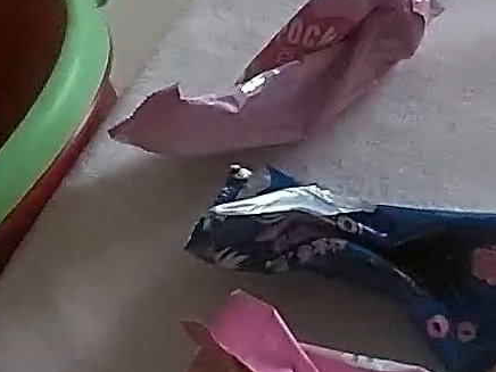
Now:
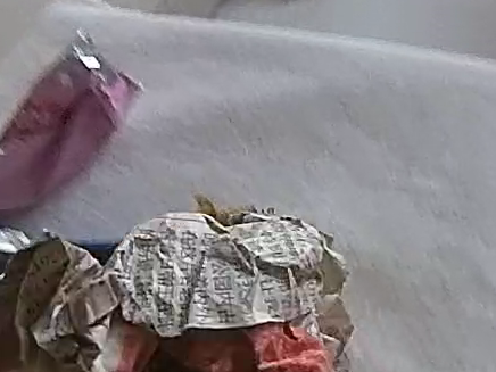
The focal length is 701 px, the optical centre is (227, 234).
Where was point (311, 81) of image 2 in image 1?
out of view
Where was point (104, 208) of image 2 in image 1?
[396, 153]
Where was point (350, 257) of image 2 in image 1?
out of view
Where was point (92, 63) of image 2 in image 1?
out of view
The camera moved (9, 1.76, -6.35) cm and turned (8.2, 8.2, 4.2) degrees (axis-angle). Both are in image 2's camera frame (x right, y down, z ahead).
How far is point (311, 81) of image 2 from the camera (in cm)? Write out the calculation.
In image 1: out of view, so can't triangulate
Estimated depth ≈ 37.9 cm
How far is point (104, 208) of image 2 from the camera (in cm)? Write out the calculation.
In image 1: (396, 153)
Lens distortion: small
With the camera's turn undone = (396, 153) rotated by (-8.2, -8.2, -4.2) degrees = (289, 246)
Disparity in x = 289 − 104 = 185 px
Pixels from centre = 289 − 227 = 62 px
Depth = (focal length × move right − pixels from centre × move ahead) ÷ disparity = (701 × 9 − 62 × (-6.35)) ÷ 185 = (6309 − (-393.7)) ÷ 185 = 6702.7 ÷ 185 = 36.2 cm
